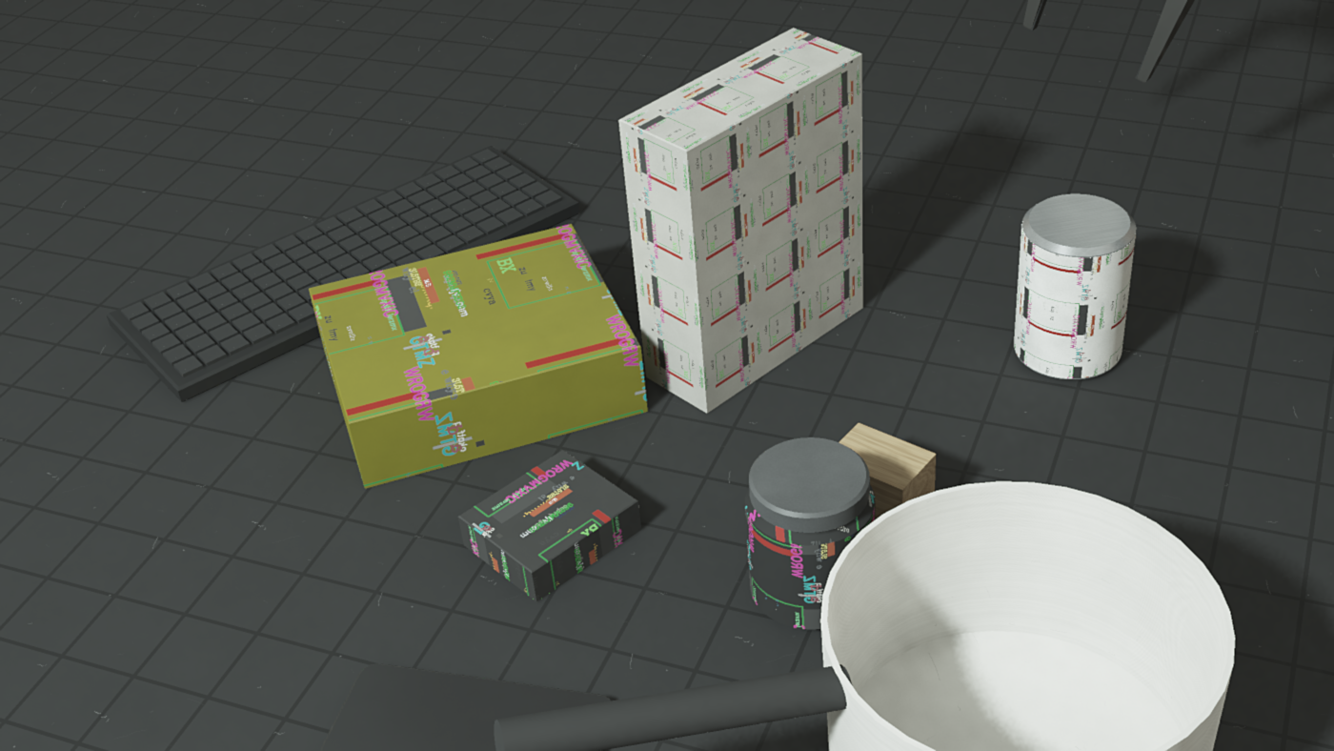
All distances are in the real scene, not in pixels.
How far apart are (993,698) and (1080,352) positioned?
0.297 m

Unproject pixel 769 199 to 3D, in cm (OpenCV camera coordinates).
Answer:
(6.8, -11.6, 109.3)

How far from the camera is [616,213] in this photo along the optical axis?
4.453 feet

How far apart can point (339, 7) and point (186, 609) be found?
2.833 feet

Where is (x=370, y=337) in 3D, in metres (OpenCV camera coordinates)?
(-0.206, -0.026, 1.145)

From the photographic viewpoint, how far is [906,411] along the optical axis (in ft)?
3.705

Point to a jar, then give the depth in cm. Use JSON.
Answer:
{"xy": [802, 523], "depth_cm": 92.2}

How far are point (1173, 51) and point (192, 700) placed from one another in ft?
3.385

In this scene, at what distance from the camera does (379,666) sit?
96.9 cm

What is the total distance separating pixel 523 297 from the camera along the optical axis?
1169 mm

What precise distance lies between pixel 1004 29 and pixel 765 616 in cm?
78.7

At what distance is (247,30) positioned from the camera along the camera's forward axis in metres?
1.686

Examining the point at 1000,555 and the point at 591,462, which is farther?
the point at 591,462

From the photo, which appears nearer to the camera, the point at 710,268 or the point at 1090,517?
the point at 1090,517

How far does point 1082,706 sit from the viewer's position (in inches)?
35.88

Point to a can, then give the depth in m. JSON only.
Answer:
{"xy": [1073, 286], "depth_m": 1.089}

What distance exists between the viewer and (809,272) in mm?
1159

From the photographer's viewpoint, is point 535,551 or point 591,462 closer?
point 535,551

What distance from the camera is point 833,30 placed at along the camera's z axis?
1587 millimetres
